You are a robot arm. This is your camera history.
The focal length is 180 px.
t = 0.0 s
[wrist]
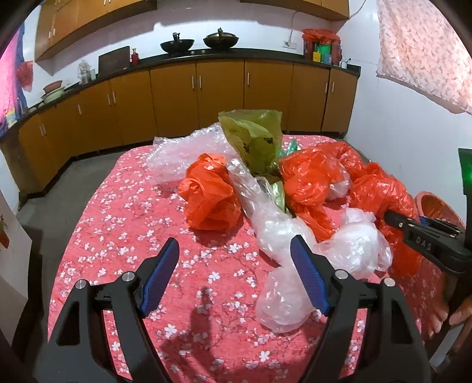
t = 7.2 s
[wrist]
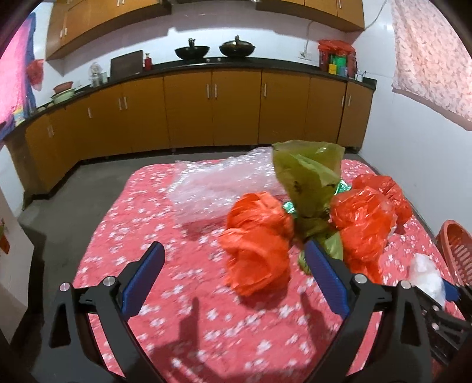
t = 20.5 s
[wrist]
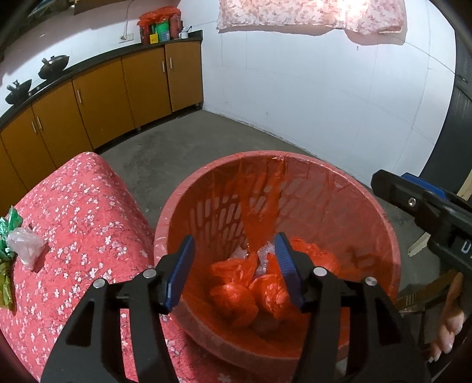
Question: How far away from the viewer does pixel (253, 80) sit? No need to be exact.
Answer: 1.16m

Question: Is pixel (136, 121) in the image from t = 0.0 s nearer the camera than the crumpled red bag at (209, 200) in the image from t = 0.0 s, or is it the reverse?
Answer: The crumpled red bag at (209, 200) in the image from t = 0.0 s

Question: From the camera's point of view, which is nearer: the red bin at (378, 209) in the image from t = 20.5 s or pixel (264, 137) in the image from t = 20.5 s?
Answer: The red bin at (378, 209) in the image from t = 20.5 s

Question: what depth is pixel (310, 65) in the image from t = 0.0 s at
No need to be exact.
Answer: 1.19m

